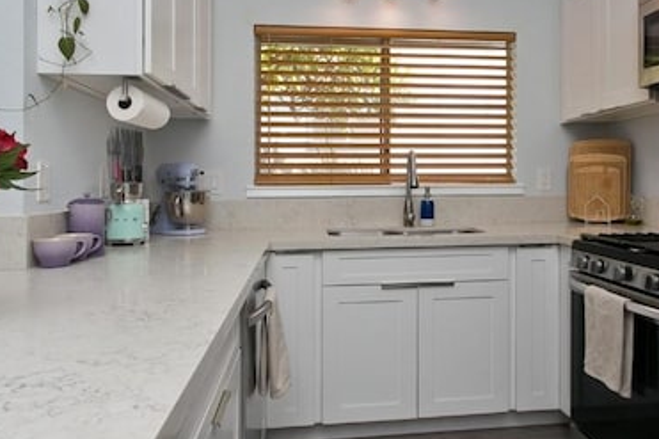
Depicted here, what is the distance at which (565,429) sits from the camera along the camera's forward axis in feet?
8.20

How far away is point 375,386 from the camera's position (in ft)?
7.91

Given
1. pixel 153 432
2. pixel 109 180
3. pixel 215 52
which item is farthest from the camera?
pixel 215 52

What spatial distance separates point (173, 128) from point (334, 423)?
165cm

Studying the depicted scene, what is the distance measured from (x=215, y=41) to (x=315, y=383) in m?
1.76

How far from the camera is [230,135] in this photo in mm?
2887

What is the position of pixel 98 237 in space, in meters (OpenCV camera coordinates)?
(-0.73, 0.05, 1.81)

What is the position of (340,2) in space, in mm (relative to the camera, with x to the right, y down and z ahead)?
(61, -1159, 2850)

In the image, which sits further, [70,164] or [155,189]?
[155,189]

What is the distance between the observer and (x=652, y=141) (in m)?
2.62

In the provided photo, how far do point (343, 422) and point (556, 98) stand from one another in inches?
79.9

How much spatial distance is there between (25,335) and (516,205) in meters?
2.56

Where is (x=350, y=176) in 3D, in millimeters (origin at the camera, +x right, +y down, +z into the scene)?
(122, -235, 2948)

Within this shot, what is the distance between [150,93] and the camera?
2189 mm

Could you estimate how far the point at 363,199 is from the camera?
9.58 feet

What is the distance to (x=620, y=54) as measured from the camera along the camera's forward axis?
227cm

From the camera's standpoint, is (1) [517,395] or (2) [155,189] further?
(2) [155,189]

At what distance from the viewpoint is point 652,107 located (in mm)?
2353

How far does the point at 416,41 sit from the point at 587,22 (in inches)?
34.5

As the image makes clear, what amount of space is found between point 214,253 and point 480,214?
63.6 inches

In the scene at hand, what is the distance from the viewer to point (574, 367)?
218cm

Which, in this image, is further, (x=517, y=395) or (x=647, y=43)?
(x=517, y=395)

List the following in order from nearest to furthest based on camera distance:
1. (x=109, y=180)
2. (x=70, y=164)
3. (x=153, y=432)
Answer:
(x=153, y=432) → (x=70, y=164) → (x=109, y=180)
